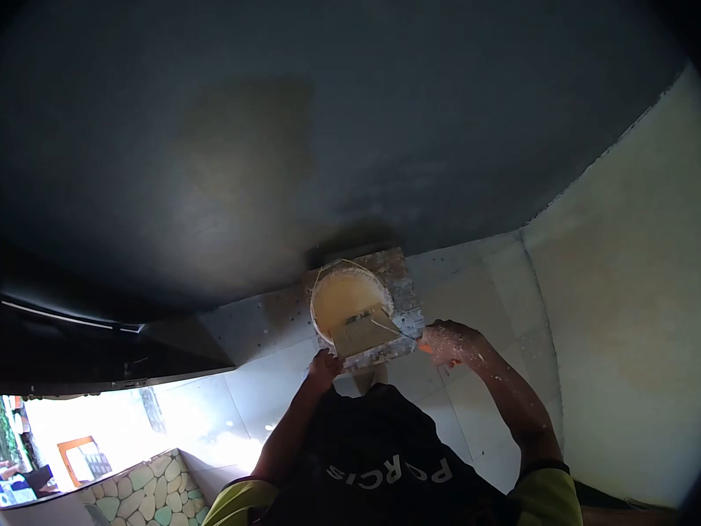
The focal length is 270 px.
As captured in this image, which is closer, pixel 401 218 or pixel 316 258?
pixel 401 218

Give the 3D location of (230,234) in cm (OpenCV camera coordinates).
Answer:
(-40.0, -9.8, 83.4)

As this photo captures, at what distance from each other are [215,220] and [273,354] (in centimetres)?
97.1

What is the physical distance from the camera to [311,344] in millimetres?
1501

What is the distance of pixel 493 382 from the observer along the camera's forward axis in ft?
1.13

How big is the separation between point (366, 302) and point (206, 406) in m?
1.26

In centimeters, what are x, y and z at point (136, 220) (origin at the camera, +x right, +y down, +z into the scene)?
(-67.7, -14.9, 65.3)

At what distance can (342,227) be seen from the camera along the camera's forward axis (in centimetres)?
98.0

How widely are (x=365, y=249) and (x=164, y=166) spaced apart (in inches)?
33.33

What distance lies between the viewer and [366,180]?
754 millimetres

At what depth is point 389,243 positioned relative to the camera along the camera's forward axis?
1.21 metres

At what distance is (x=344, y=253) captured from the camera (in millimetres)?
1173

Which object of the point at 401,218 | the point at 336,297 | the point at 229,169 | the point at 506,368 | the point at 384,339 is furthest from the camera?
the point at 401,218

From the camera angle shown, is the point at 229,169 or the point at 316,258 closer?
the point at 229,169

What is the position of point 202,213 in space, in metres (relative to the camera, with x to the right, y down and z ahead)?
(-0.447, -0.156, 0.720)

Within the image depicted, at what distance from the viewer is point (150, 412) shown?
123.8 cm

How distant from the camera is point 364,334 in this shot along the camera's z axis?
2.706ft

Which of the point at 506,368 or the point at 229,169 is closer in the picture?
the point at 506,368

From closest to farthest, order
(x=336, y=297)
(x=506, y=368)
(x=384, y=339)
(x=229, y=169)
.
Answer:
1. (x=506, y=368)
2. (x=229, y=169)
3. (x=384, y=339)
4. (x=336, y=297)

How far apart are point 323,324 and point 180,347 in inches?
49.64

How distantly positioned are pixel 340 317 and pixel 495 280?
3.940 feet

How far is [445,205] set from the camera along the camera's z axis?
1.08m

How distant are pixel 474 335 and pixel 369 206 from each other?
2.002ft
